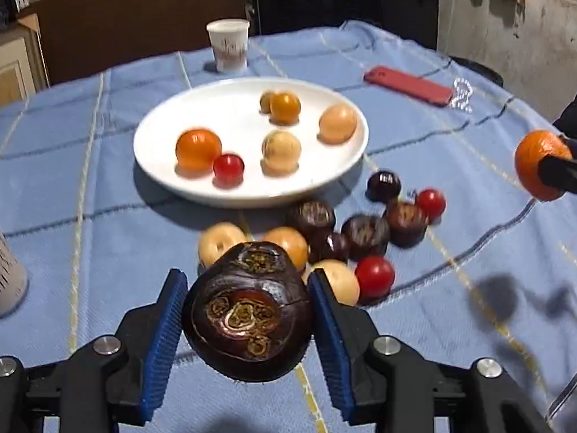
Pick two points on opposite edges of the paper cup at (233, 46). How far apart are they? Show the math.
Actual size ~ 6.2 cm
Opposite edges: (211, 46), (248, 46)
Size in pixels = 248 - 211 = 37 px
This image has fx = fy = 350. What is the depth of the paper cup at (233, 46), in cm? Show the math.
Depth = focal length * actual size / size in pixels = 350 * 6.2 / 37 = 58.6 cm
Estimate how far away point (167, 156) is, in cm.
38.7
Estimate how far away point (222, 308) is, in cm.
10.2
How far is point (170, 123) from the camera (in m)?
0.423
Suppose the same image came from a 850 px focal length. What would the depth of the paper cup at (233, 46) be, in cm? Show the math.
Depth = focal length * actual size / size in pixels = 850 * 6.2 / 37 = 142.4 cm
